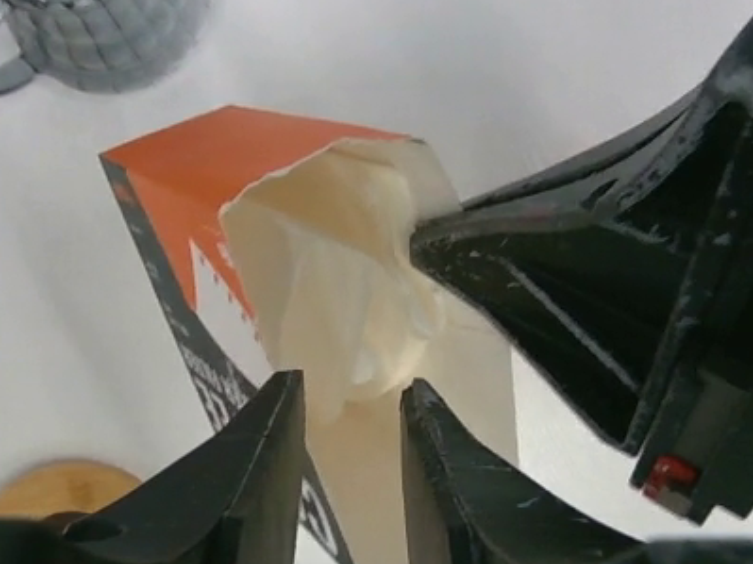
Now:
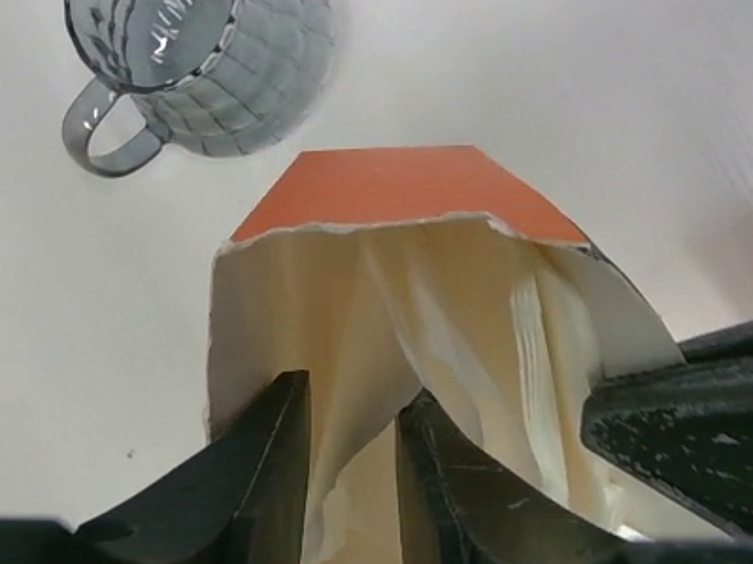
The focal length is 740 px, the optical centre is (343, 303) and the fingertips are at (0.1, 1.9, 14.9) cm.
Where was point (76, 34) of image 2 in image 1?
out of view
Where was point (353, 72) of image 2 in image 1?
[223, 35]
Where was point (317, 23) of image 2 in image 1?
out of view
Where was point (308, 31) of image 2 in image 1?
out of view
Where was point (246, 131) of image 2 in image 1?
[121, 69]
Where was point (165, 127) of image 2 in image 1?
[42, 54]
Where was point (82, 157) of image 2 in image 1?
out of view
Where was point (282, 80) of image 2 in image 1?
[163, 27]
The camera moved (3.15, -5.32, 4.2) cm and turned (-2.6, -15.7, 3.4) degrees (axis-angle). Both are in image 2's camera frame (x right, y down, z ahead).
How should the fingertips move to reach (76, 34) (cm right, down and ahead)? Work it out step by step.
Same point in image 1: out of view, so can't triangulate
Estimated depth ≈ 29.7 cm
Right of the camera = (x - centre x) · depth / focal length = (76 - 343) · 29.7 / 740 = -10.7 cm
Down from the camera = (y - centre y) · depth / focal length = (34 - 303) · 29.7 / 740 = -10.8 cm
From the fingertips = (right, down, depth) - fingertips = (-10.7, -10.8, 29.7) - (0.1, 1.9, 14.9) = (-10.8, -12.7, 14.8) cm
Between the fingers? no
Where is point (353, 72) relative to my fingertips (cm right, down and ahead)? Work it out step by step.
Same point in image 1: (223, 35)
Lens distortion: small
With the camera's turn undone = (223, 35) rotated by (2.6, 15.7, -3.4) degrees = (410, 1)
Shift in y = 1 - 72 = -71 px
Pixels from centre = 1 - 303 = -302 px
Depth = (focal length · move down - pixels from centre · move ahead) / shift = (740 · (-5.32) - (-302) · 4.2) / (-71) = (-3936.8 - (-1268.4)) / (-71) = -2668.4 / (-71) = 37.6 cm
Right of the camera = (x - centre x) · depth / focal length = (353 - 343) · 37.6 / 740 = 0.5 cm
Down from the camera = (y - centre y) · depth / focal length = (72 - 303) · 37.6 / 740 = -11.7 cm
From the fingertips = (right, down, depth) - fingertips = (0.5, -11.7, 37.6) - (0.1, 1.9, 14.9) = (0.4, -13.6, 22.7) cm
Between the fingers? no
